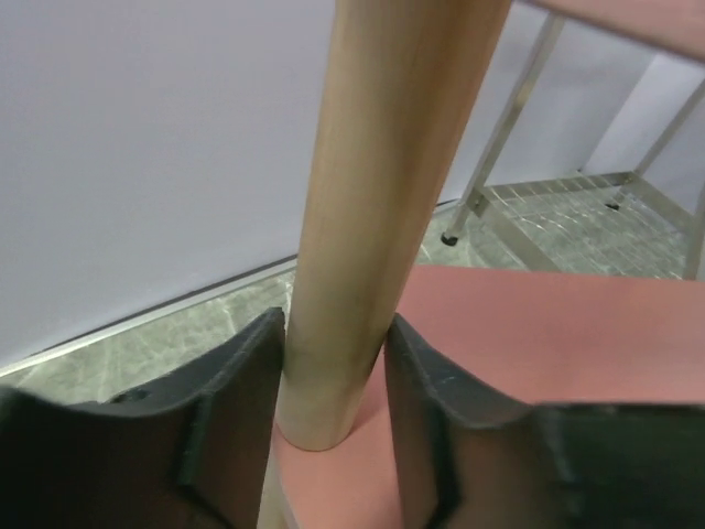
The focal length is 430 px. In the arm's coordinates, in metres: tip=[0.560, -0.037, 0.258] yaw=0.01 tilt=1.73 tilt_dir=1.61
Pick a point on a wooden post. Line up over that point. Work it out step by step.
Wooden post: at (365, 220)
Where the gripper would land: (318, 391)
Gap right in the picture ≈ 0.000 m
Gap up in the picture ≈ -0.025 m, ignoring height (the point only appears above the landing spot because of the viewpoint)
Picture right, in the arm's axes = (cos(yaw), sin(yaw)) = (cos(0.01), sin(0.01)) = (1.000, 0.010)
Picture up, in the arm's axes = (-sin(yaw), cos(yaw)) = (-0.010, 1.000)
Move = gap right × picture right + gap up × picture up = 0.000 × (1.000, 0.010) + (-0.025) × (-0.010, 1.000) = (0.000, -0.025) m
New position = tip + move = (0.560, -0.037) + (0.000, -0.025) = (0.560, -0.062) m
Distance to move = √(0.000² + (-0.025)²) = 0.025 m
Lined up to begin with (within 0.02 m)? 0.025 ≥ 0.02, so no
